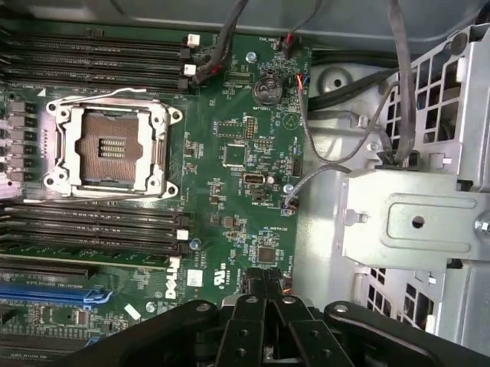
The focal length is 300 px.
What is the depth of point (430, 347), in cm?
7.9
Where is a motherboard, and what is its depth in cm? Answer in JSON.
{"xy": [186, 168], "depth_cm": 22.8}
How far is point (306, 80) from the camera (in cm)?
20.9
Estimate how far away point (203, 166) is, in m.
0.23
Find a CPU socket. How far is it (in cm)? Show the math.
Location: (111, 152)
Opposite edges: (56, 141), (166, 145)
Size in the image = √((166 - 56)² + (145 - 141)²) = 110 px
Real size ≈ 8.4 cm
Distance = focal length · real size / size in the image = 300 · 8.4 / 110 = 22.9 cm
